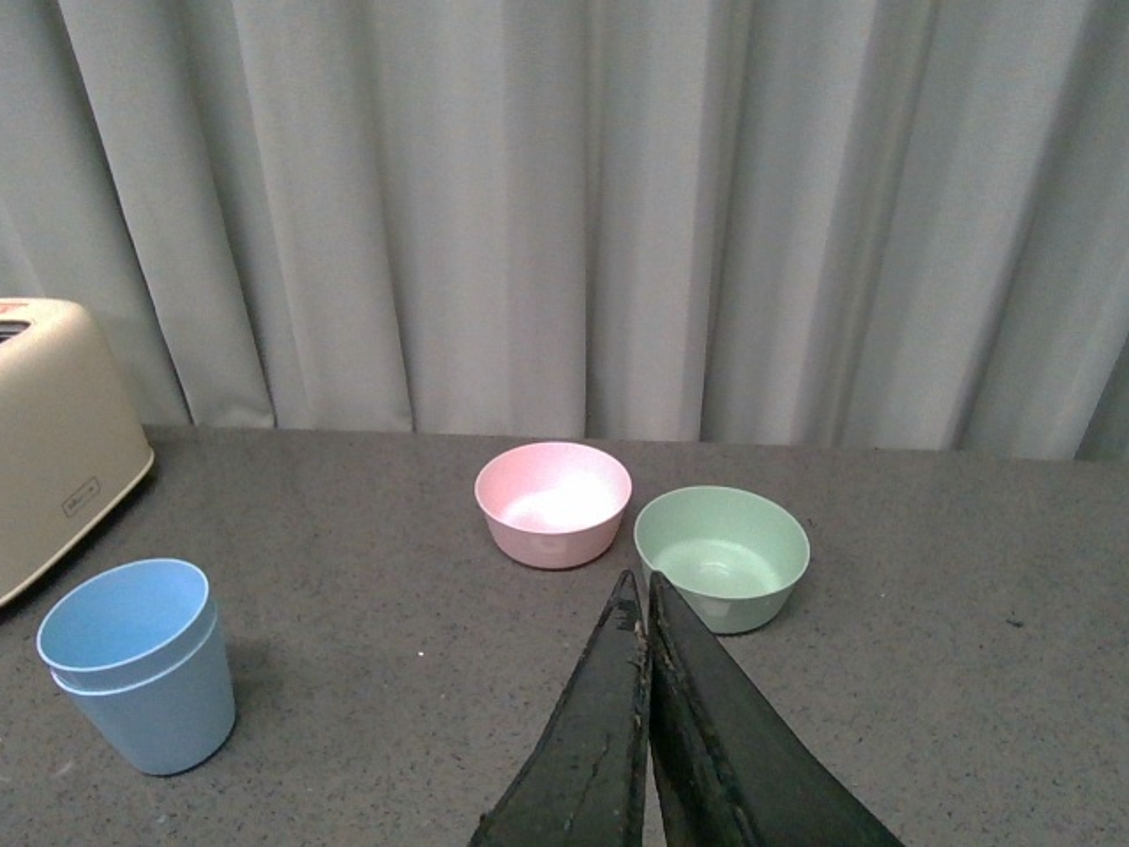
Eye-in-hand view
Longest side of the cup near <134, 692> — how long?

approximately 11.5 cm

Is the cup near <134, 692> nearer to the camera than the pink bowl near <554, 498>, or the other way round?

the cup

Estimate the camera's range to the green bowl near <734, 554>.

approximately 53.2 cm

